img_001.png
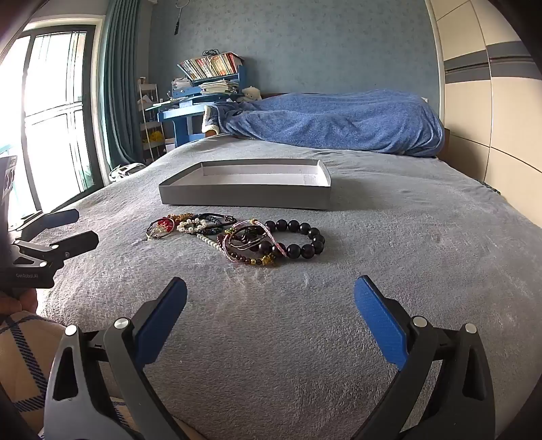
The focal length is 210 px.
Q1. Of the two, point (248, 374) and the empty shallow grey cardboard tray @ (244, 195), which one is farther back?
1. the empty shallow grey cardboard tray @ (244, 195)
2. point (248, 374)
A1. 1

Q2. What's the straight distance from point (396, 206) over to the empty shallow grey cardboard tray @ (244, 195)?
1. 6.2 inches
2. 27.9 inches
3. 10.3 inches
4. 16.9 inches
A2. 3

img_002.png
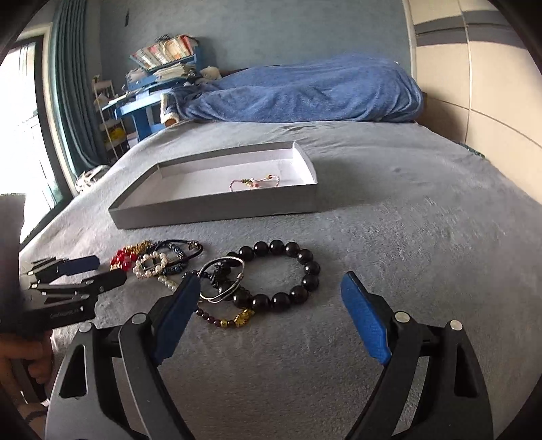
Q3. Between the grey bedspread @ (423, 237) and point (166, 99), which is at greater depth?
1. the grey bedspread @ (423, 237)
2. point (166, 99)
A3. 2

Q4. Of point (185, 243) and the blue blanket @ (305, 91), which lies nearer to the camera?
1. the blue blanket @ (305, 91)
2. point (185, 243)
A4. 2

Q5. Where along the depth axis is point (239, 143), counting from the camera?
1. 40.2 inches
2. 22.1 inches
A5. 2

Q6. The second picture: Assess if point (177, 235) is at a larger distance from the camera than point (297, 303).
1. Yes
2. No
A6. 1

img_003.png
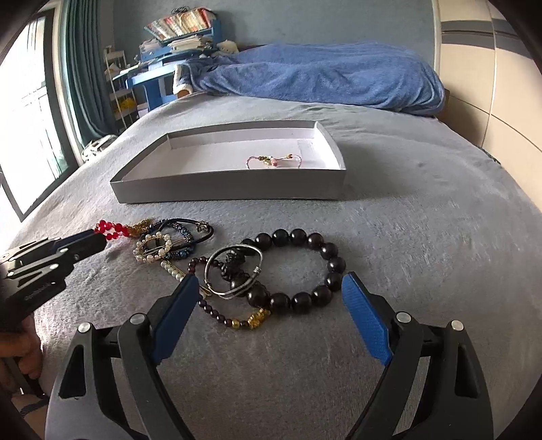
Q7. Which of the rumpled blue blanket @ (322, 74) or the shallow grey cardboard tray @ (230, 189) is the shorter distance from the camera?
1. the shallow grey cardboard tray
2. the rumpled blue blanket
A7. 1

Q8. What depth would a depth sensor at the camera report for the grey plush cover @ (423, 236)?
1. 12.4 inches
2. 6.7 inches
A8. 2

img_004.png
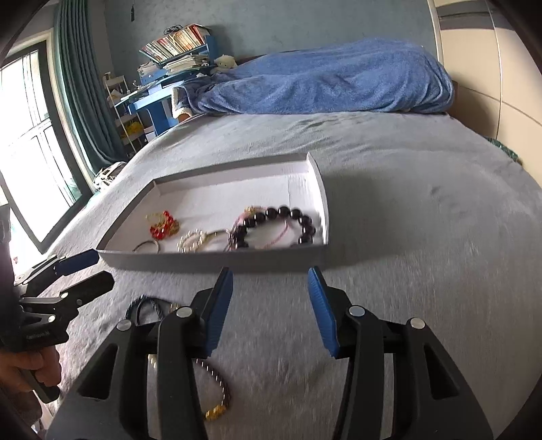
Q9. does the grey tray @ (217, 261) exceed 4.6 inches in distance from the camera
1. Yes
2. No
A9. 1

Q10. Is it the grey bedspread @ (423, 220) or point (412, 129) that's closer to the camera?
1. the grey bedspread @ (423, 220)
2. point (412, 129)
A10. 1

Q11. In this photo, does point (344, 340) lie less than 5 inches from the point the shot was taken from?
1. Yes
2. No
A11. 1

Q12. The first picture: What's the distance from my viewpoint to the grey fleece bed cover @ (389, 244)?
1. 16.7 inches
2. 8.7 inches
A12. 2

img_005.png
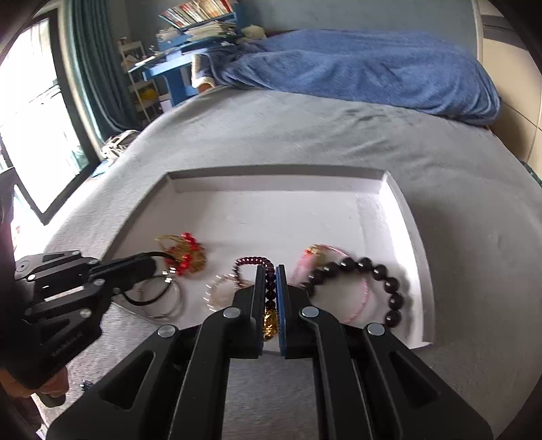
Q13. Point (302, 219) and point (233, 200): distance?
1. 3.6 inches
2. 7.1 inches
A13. 1

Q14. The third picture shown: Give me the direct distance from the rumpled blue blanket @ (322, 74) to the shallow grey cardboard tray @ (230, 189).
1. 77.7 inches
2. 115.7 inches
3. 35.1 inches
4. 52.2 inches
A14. 3

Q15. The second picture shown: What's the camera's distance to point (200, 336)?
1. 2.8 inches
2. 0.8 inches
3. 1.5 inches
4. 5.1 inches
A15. 4

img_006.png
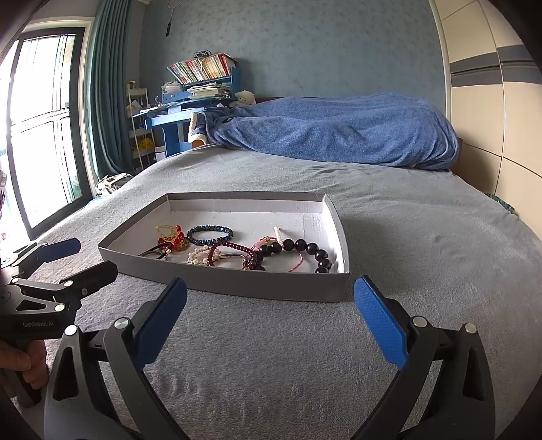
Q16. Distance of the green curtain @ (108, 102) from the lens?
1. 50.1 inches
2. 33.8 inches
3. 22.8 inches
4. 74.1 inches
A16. 1

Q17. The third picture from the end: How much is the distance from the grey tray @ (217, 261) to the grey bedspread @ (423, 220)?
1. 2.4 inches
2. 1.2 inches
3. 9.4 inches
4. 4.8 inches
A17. 3

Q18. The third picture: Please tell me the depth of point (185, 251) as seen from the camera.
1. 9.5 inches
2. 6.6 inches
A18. 2

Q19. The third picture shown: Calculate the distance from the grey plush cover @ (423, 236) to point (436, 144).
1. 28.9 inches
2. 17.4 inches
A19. 2

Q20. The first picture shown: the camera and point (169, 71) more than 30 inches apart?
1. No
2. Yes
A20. 2

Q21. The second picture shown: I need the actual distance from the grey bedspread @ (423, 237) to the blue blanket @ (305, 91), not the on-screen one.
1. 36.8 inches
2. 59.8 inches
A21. 1

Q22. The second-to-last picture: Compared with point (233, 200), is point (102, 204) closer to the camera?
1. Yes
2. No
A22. 2

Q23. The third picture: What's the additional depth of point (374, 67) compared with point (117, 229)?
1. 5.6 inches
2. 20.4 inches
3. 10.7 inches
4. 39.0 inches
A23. 2

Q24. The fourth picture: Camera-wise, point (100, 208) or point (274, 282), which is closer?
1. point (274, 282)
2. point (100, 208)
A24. 1

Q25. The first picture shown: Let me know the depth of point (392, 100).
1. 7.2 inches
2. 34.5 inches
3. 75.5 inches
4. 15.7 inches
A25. 2

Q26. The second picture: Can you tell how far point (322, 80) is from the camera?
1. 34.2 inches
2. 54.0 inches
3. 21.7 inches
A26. 1

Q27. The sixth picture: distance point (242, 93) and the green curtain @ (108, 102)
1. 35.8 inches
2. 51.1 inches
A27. 2

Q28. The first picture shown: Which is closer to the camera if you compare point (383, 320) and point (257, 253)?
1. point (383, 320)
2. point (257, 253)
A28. 1

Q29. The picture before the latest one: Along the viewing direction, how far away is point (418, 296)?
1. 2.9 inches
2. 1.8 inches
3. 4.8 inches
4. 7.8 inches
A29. 3

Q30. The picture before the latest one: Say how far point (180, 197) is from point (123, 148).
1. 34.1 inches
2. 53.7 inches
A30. 2

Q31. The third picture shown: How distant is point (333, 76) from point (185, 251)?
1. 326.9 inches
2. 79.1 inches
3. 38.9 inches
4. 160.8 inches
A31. 3

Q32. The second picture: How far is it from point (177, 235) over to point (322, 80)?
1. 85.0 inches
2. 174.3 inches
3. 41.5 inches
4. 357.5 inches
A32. 3

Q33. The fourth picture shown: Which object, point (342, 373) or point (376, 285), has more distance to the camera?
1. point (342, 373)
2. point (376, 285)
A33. 2

